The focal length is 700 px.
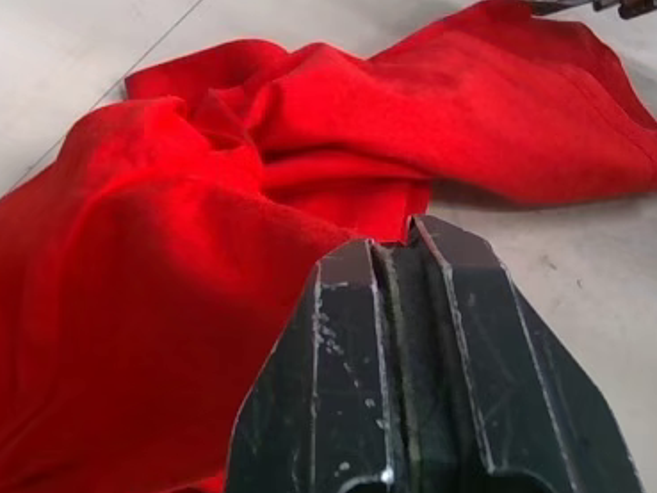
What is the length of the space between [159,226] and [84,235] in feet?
0.087

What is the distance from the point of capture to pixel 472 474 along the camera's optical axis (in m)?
0.058

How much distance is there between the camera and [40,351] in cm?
16.8

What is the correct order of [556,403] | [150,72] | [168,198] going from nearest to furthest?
[556,403] < [168,198] < [150,72]

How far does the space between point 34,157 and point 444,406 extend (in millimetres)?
245

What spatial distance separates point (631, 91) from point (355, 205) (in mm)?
202

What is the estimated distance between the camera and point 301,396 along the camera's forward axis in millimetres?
63

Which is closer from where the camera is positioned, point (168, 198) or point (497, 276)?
point (497, 276)

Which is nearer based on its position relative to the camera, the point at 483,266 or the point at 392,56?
the point at 483,266

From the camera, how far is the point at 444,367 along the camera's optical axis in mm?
67

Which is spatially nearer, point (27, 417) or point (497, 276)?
point (497, 276)

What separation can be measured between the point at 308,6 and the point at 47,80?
0.153 meters

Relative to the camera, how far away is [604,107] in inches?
14.15

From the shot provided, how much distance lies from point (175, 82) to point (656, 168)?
238mm

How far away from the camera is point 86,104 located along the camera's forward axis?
0.965ft

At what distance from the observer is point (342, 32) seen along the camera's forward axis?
1.231 ft

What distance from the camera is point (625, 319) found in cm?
30.0

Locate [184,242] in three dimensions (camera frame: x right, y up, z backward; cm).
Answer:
(-3.2, 0.1, -15.4)

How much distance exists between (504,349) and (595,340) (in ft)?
0.792

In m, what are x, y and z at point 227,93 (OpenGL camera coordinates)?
(-0.041, 0.062, -0.281)

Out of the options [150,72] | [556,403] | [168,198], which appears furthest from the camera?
[150,72]

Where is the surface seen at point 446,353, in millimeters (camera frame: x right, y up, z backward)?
(11, -10, -68)

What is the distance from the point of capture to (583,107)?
1.158 feet
